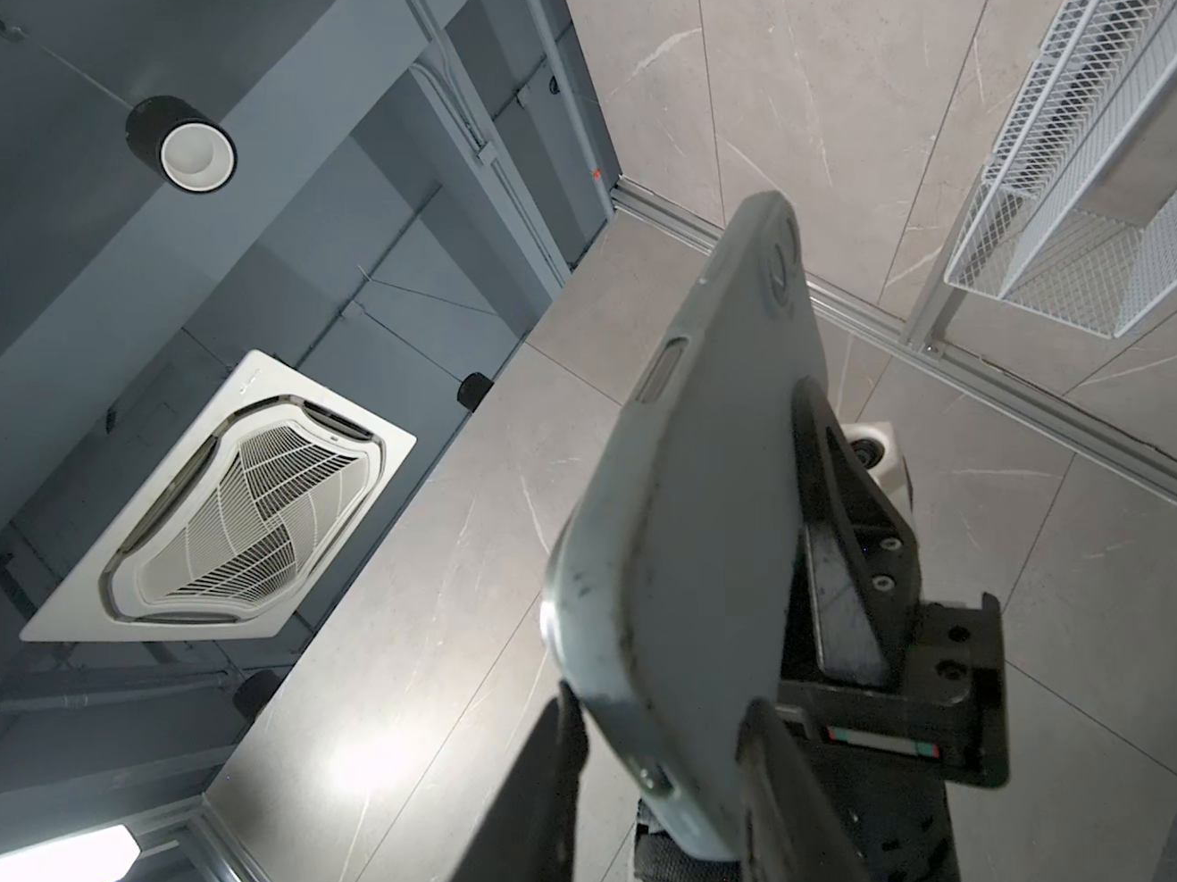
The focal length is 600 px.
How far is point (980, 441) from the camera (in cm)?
79.9
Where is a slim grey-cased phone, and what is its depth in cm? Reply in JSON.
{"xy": [675, 553], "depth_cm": 9.6}
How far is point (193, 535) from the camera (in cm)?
191.0
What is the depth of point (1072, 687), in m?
0.692
